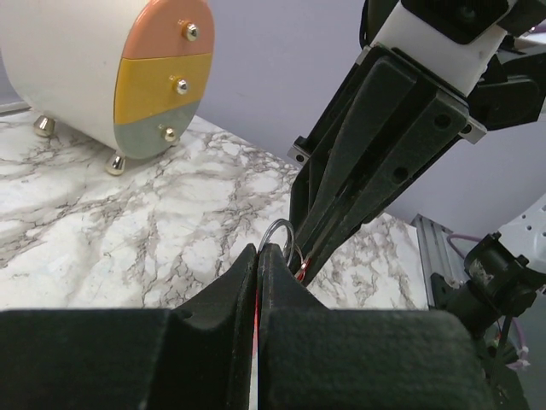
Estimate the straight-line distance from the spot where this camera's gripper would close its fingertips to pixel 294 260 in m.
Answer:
0.03

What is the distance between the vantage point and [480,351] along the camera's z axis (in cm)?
46.8

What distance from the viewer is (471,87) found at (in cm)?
17.1

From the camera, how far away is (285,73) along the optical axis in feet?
2.33

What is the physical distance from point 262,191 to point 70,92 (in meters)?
0.32

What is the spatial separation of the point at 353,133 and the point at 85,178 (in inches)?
16.03

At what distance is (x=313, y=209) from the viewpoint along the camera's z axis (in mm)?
177

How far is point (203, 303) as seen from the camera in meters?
0.08

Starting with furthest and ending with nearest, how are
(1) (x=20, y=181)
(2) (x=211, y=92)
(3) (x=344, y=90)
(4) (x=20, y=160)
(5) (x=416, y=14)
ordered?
(2) (x=211, y=92) > (4) (x=20, y=160) > (1) (x=20, y=181) > (3) (x=344, y=90) > (5) (x=416, y=14)

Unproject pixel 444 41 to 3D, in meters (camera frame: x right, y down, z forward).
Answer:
(0.083, -0.083, 0.164)

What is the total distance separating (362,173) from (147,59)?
13.07 inches

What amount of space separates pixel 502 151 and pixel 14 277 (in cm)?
80.2

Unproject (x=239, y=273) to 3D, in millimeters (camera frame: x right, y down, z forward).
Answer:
(-11, 20, 104)

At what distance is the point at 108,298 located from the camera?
1.073 ft

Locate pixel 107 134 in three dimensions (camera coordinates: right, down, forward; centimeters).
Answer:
(-21.4, -9.5, 42.3)

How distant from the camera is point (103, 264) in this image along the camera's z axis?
1.166 feet

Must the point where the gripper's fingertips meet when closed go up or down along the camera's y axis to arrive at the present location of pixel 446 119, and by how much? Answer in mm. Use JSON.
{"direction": "up", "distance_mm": 63}

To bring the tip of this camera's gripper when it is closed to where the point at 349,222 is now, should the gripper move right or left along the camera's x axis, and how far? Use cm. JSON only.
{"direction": "right", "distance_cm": 4.6}

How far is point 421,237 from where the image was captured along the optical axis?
707 mm

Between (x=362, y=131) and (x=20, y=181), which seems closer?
(x=362, y=131)

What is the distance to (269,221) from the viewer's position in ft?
1.77

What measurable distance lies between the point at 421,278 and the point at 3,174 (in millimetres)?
631

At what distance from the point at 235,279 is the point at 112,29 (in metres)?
0.38

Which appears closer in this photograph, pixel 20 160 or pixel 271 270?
pixel 271 270

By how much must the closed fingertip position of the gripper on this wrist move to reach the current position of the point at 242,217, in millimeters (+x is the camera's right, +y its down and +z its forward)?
(-45, -6, 372)

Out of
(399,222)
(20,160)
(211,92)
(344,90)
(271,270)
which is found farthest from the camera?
(211,92)

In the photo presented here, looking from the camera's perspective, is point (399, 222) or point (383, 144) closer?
point (383, 144)
